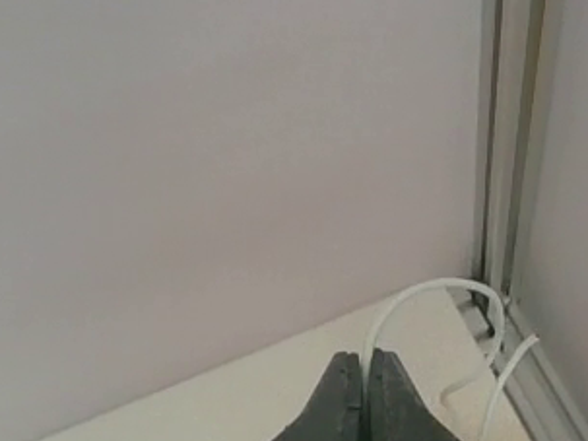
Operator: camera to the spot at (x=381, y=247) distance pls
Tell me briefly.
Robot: Roughly 53.4 centimeters from the viewpoint.
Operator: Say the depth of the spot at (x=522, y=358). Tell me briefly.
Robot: Somewhere near 58.0 centimeters.
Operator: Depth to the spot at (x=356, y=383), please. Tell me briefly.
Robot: 12.3 centimeters, roughly.
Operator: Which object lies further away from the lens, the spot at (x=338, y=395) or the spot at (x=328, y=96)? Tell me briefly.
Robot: The spot at (x=328, y=96), I'd say.
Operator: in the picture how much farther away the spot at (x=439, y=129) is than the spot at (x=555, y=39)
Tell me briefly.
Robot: Something like 6.6 centimeters.
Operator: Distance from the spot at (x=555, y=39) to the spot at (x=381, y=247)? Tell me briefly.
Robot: Around 19.5 centimeters.
